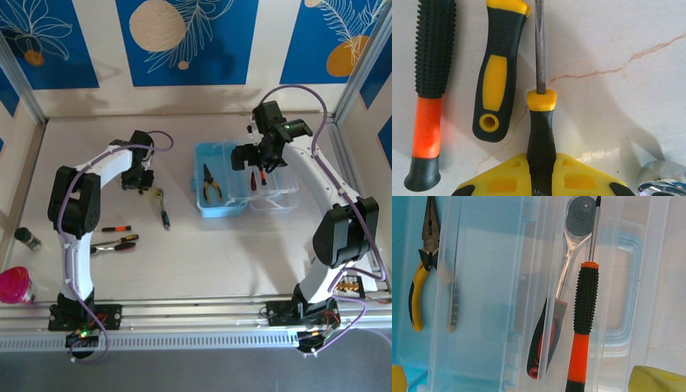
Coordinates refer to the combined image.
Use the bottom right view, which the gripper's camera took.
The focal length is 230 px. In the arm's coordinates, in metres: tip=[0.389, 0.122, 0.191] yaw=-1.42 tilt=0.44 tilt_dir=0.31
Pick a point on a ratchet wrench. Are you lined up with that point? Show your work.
Ratchet wrench: pixel (561, 282)
Spot straight below the gripper: (525, 332)
Offset right in the picture ≈ 0.029 m
Offset up in the picture ≈ 0.042 m
Picture right, in the arm's axes = (cos(yaw), sin(yaw)) = (cos(-1.42), sin(-1.42)) = (0.150, -0.989)
Picture up, in the arm's axes = (-sin(yaw), cos(yaw)) = (0.989, 0.150)
Move = offset right * picture right + offset up * picture up = 0.029 * (0.150, -0.989) + 0.042 * (0.989, 0.150) = (0.046, -0.022) m
Target = tip + move = (0.389, 0.122) + (0.046, -0.022) = (0.435, 0.100) m
Distance to move = sqrt(0.046^2 + (-0.022)^2) = 0.051 m
Lined up (within 0.02 m)? 0.051 >= 0.02, so no
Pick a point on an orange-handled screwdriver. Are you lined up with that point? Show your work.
Orange-handled screwdriver: pixel (584, 296)
Spot straight below the gripper: (525, 332)
Offset right in the picture ≈ 0.039 m
Offset up in the picture ≈ 0.032 m
Picture right, in the arm's axes = (cos(yaw), sin(yaw)) = (cos(-1.42), sin(-1.42)) = (0.150, -0.989)
Picture up, in the arm's axes = (-sin(yaw), cos(yaw)) = (0.989, 0.150)
Move = offset right * picture right + offset up * picture up = 0.039 * (0.150, -0.989) + 0.032 * (0.989, 0.150) = (0.037, -0.034) m
Target = tip + move = (0.389, 0.122) + (0.037, -0.034) = (0.426, 0.088) m
Distance to move = sqrt(0.037^2 + (-0.034)^2) = 0.050 m
Lined up (within 0.02 m)? 0.050 >= 0.02, so no
